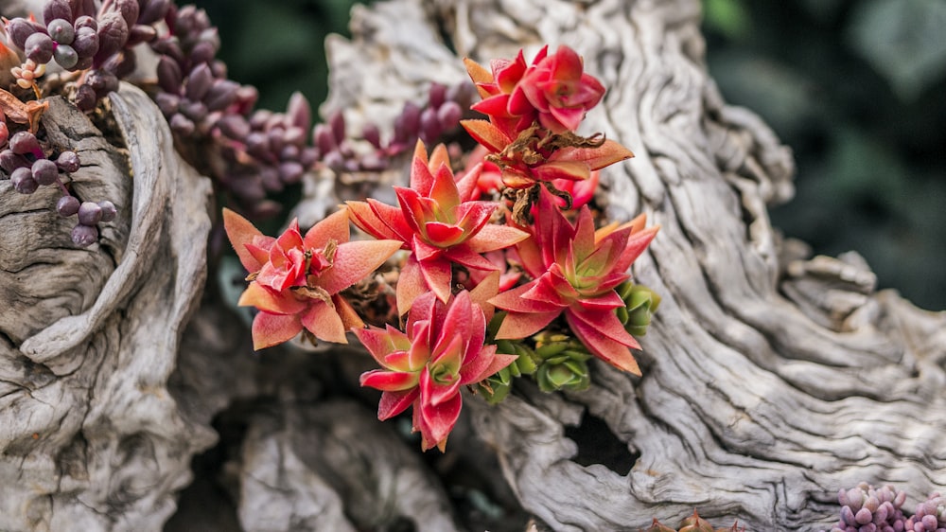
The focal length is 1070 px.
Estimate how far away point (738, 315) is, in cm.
37.2
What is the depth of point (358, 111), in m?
0.443
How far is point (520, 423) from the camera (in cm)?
34.8
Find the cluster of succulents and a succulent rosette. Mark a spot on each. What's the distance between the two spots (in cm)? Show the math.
Cluster of succulents: pixel (467, 255), depth ≈ 31.4 cm
Succulent rosette: pixel (575, 281), depth ≈ 31.9 cm
Difference in the image plane ≈ 3.3 cm
Depth difference = 31.9 − 31.4 = 0.5 cm
Straight-line distance = √(difference in the image plane² + depth difference²) = √(3.3² + 0.5²) = 3.3 cm
